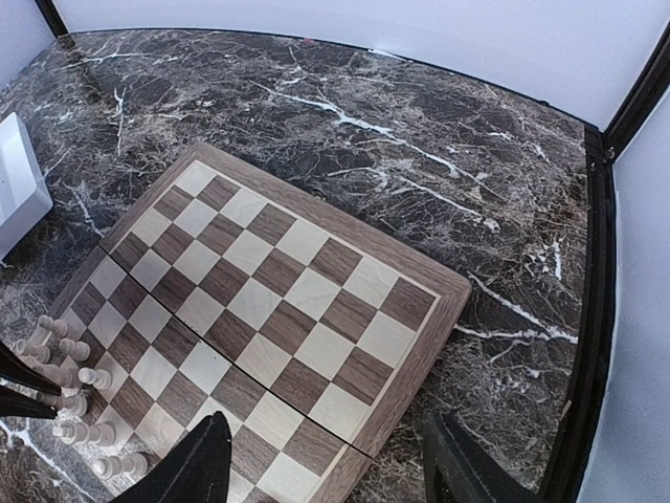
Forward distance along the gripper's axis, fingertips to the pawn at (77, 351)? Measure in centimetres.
11.0 centimetres
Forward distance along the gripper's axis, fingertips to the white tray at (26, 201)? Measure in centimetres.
24.3 centimetres
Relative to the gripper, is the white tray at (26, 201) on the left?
yep
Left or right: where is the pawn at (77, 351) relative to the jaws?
left
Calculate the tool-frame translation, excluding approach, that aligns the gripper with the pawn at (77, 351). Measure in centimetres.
19.4 centimetres to the left, then 8.1 centimetres down
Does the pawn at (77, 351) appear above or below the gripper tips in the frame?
above
